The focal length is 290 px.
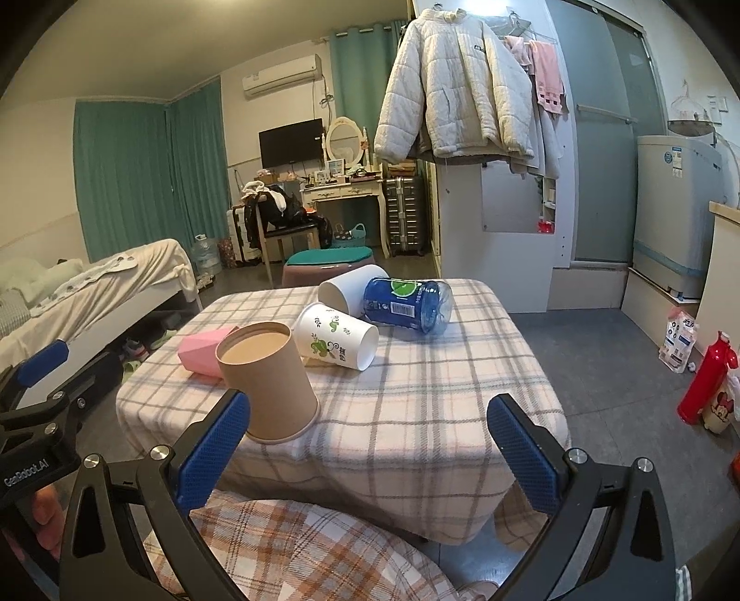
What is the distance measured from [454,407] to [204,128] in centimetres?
398.9

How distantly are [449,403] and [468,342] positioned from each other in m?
0.114

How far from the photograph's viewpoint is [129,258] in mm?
1227

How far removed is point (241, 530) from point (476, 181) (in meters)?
1.384

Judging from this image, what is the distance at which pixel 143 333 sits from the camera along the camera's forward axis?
1556mm

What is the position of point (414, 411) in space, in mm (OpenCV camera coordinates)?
(43, 97, 261)

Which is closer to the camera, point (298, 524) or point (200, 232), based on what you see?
point (298, 524)

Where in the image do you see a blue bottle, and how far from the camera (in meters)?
(407,305), 0.361 meters

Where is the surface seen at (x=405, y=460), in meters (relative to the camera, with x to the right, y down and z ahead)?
(0.030, 0.127, 0.217)

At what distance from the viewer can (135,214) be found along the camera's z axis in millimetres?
2370

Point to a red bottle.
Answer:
(706, 384)

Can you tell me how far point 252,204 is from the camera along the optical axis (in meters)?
1.801

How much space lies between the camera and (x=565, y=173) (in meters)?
1.060

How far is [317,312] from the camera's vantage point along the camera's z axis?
1.088ft

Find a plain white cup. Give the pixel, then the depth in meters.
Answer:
(352, 287), 0.410 meters

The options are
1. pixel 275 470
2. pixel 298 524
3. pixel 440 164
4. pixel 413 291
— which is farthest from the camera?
pixel 440 164

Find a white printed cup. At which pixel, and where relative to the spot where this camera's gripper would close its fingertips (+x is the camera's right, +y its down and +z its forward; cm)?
(338, 342), offset (-3.5, -0.1, 17.8)

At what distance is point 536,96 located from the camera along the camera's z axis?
82.2cm

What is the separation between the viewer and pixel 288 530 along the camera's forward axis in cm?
19.9

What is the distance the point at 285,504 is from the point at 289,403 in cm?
11.7

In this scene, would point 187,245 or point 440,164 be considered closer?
point 440,164
